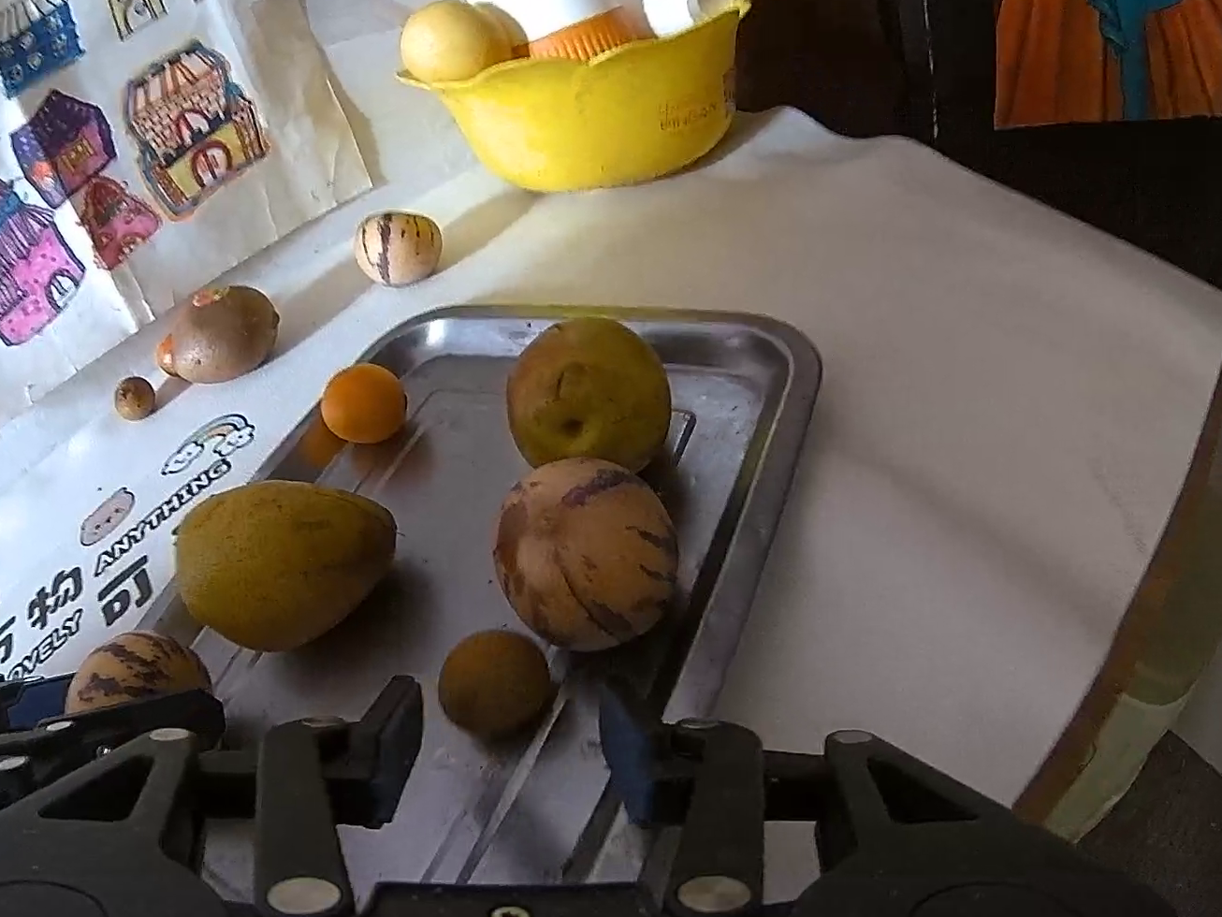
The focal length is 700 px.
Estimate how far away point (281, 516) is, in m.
0.198
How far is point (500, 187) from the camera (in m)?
0.421
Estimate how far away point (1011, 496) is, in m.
0.173
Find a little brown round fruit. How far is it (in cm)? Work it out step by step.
Pixel: (495, 685)
Opposite edges: (460, 728), (531, 640)
Size in pixels = sqrt((531 - 460)^2 + (728 - 640)^2) = 113 px
Real size ≈ 2.9 cm
Depth = focal length * real size / size in pixels = 700 * 2.9 / 113 = 18.0 cm
